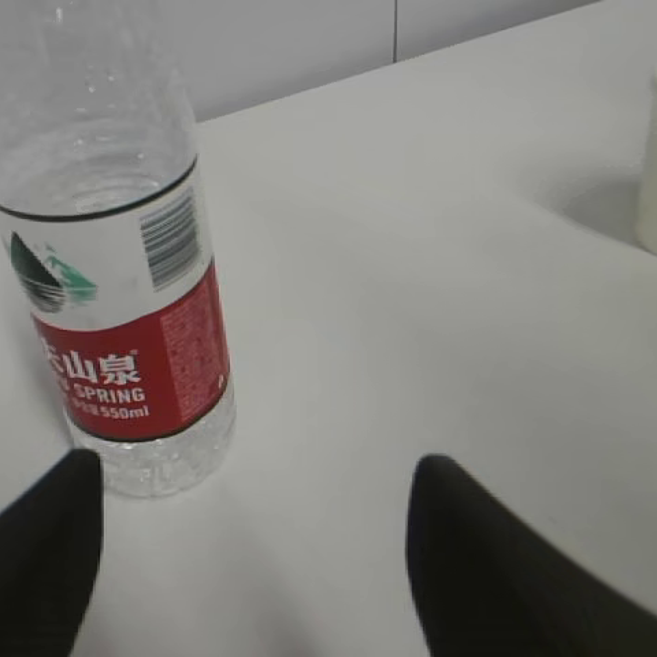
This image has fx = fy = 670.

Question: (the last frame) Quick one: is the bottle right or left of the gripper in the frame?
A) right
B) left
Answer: B)

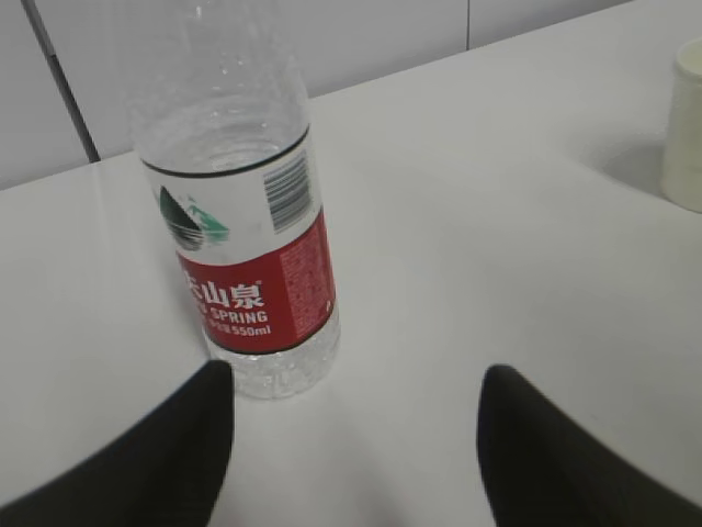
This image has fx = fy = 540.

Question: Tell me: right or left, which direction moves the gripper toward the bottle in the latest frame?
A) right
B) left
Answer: B)

